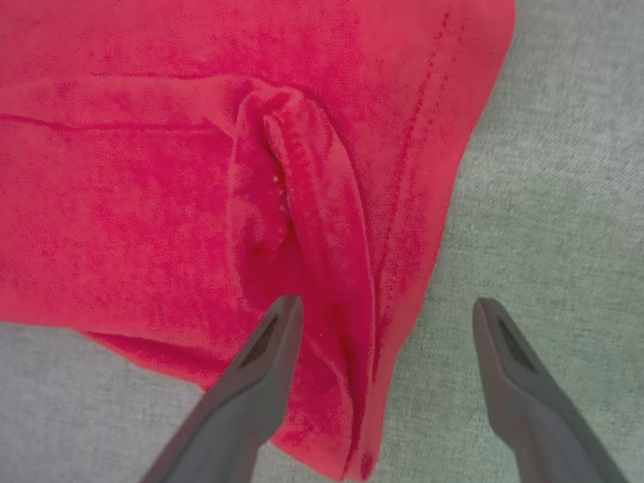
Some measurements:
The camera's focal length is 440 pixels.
Comparing how far pixel (167, 415) and the raised pucker seen at (292, 181) are from the camera, the nearer is the raised pucker seen at (292, 181).
The picture puts pixel (314, 149) at a depth of 0.119 meters.
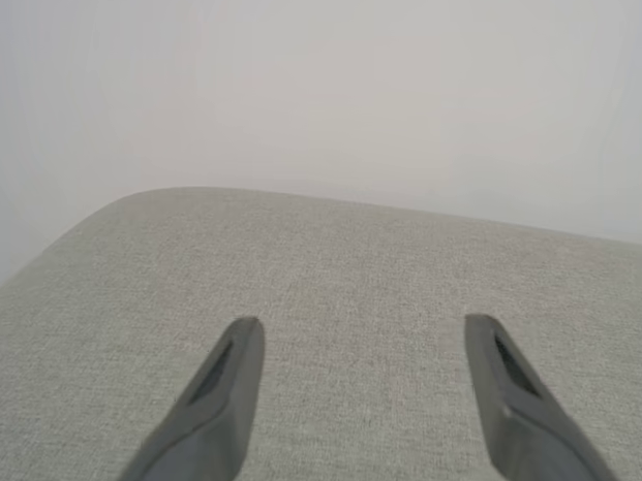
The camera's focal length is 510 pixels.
Comparing how far pixel (280, 53) and pixel (272, 211) are from the camera, the nearer is pixel (272, 211).
The picture puts pixel (138, 49) at a depth of 0.562 meters.
